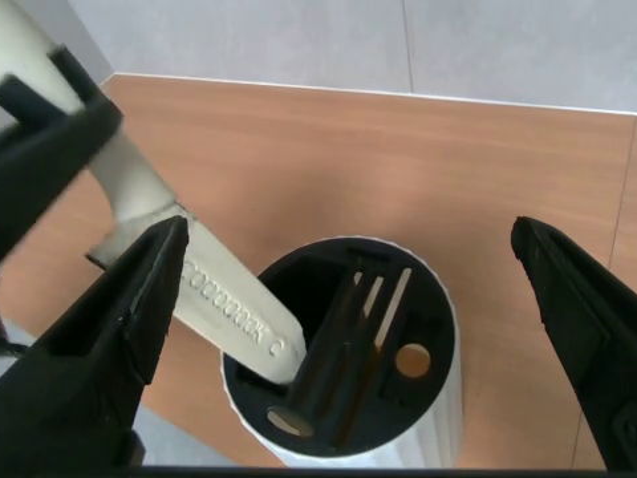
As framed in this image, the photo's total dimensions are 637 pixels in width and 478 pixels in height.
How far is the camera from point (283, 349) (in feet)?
0.883

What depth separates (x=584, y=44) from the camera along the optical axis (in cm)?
51.6

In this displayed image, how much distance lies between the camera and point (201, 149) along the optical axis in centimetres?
83.9

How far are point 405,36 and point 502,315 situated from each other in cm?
41.0

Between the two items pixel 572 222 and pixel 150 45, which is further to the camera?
pixel 150 45

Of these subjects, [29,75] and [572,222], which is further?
[572,222]

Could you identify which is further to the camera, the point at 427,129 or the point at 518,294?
the point at 427,129

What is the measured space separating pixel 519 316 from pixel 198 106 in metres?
0.732

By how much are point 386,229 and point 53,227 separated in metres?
0.616

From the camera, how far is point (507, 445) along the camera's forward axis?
1.251 ft

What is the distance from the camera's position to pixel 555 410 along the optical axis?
0.390 m

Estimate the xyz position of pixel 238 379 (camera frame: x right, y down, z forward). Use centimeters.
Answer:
(-5.0, 8.7, 26.9)

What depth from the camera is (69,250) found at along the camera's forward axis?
2.422 ft

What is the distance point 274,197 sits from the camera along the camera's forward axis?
687 millimetres

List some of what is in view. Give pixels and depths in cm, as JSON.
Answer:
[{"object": "knife", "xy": [216, 299], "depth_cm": 23.6}]

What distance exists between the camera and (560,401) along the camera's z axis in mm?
394

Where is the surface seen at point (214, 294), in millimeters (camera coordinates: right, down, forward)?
(-56, 30, 234)

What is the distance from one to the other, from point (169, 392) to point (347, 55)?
0.551m
